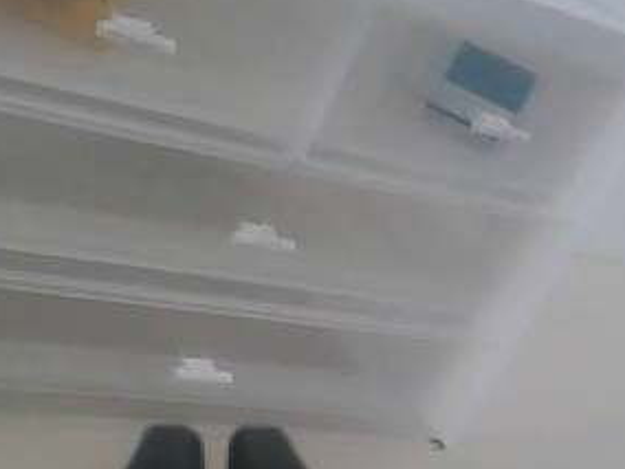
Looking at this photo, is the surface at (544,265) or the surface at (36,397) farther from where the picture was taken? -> the surface at (544,265)
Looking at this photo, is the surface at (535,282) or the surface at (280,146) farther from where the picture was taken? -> the surface at (535,282)
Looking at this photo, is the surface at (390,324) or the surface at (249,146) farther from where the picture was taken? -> the surface at (390,324)
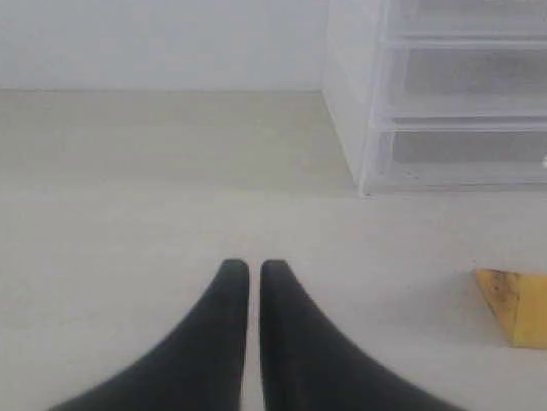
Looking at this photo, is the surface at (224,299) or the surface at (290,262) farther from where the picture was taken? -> the surface at (290,262)
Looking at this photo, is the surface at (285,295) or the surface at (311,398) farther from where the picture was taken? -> the surface at (285,295)
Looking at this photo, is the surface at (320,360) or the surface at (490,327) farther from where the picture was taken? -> the surface at (490,327)
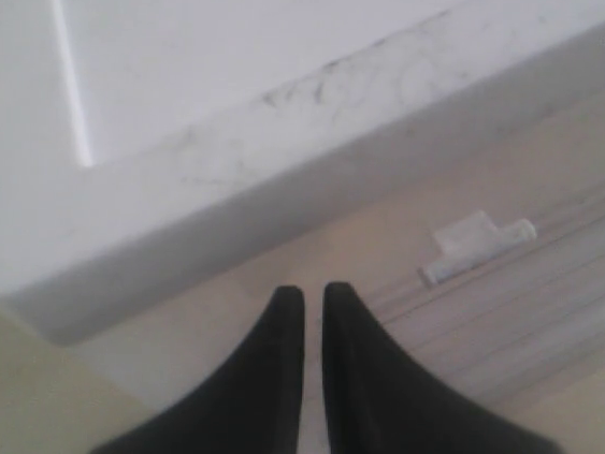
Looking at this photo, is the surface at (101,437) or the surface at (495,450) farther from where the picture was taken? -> the surface at (101,437)
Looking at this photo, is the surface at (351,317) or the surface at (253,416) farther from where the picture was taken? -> the surface at (351,317)
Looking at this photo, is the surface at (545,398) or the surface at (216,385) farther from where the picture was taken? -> the surface at (545,398)
